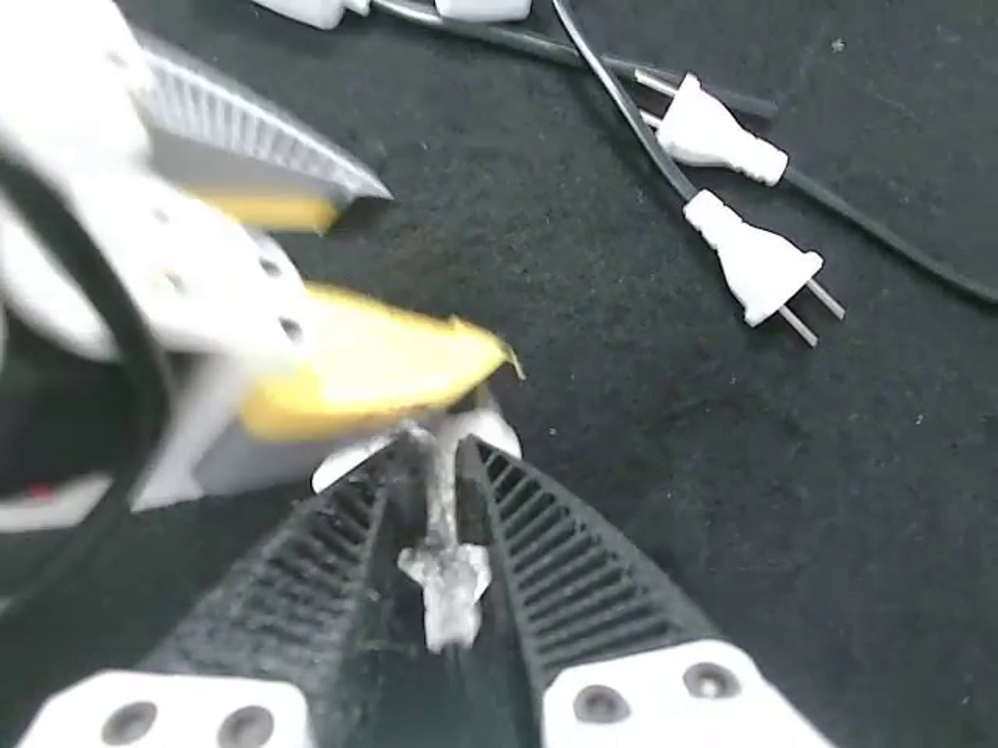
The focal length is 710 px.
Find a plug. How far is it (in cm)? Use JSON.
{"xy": [767, 271], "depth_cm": 19.7}
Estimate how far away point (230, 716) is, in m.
0.067
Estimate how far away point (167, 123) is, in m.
0.116
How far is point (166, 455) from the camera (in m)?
0.089
